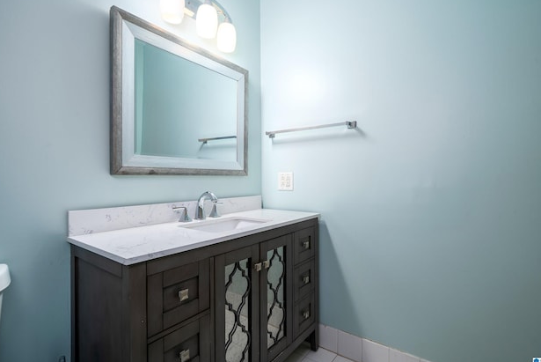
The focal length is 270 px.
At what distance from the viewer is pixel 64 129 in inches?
40.3

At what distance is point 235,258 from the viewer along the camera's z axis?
1.06 m

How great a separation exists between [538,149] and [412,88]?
56cm

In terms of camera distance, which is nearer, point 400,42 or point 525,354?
point 525,354

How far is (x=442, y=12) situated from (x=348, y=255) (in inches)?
51.0

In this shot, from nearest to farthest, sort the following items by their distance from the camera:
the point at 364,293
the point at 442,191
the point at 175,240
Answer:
1. the point at 175,240
2. the point at 442,191
3. the point at 364,293

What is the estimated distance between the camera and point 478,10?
1161 millimetres

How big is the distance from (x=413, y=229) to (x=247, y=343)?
94cm

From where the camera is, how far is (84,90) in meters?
1.07

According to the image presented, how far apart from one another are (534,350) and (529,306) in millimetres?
171

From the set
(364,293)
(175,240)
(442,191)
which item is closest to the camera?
(175,240)

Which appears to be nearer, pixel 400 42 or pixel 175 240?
pixel 175 240

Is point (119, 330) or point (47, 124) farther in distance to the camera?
point (47, 124)

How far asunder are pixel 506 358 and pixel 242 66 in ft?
6.58

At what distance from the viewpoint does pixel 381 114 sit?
1.41 m

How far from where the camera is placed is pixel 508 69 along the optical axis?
1103mm

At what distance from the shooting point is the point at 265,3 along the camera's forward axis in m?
1.88

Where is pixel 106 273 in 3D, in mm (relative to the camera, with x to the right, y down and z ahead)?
(-504, 284, 841)

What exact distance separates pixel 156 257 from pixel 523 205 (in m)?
1.40

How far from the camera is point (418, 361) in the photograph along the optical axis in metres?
1.32

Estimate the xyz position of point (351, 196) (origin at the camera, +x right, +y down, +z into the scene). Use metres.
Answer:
(0.46, 0.09, 1.52)

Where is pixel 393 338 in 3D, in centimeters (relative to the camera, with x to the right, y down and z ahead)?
(64, 81, 139)

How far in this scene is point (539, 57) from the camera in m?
1.05
